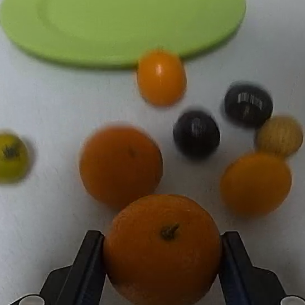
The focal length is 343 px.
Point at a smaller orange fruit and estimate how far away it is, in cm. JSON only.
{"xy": [161, 77], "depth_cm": 19.4}
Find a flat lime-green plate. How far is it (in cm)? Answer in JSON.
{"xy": [120, 5], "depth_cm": 28.2}
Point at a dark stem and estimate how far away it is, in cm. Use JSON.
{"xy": [169, 232], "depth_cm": 9.6}
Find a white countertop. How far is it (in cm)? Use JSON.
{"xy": [277, 25], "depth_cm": 28.8}
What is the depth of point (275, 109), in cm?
21.9
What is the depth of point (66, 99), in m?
0.216
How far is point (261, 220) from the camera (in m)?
0.170
